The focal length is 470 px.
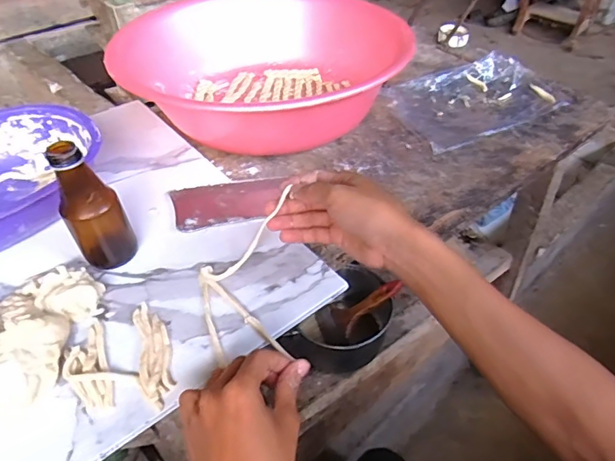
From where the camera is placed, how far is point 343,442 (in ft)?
3.237

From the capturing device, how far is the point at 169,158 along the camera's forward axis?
651 millimetres

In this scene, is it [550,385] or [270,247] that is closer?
[550,385]

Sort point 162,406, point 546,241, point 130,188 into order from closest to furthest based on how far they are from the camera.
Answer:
point 162,406 → point 130,188 → point 546,241

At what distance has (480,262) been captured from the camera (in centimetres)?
99.0

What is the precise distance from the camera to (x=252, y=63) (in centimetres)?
85.0

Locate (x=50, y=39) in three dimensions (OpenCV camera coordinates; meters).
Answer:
(-0.822, -0.620, 1.602)

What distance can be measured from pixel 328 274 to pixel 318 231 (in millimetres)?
61

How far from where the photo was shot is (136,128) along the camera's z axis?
0.714 m

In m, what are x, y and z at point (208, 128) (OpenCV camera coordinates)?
(-0.128, -0.135, 0.634)

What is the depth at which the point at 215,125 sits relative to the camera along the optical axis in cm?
62.8

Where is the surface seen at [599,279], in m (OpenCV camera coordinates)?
(1.015, 0.171, 1.549)

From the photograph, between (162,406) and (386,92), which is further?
(386,92)

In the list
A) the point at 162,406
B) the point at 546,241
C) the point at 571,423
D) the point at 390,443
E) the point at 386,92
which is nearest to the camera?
the point at 571,423

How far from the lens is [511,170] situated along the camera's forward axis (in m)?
0.627

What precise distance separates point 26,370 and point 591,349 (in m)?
1.674

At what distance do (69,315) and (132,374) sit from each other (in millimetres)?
91

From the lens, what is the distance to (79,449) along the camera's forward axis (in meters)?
0.376

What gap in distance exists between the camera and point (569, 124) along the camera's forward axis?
0.718 meters

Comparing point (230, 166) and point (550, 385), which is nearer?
point (550, 385)

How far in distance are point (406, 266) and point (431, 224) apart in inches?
7.84

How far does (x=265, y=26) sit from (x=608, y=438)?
30.05 inches

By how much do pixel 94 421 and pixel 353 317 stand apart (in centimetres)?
46.9
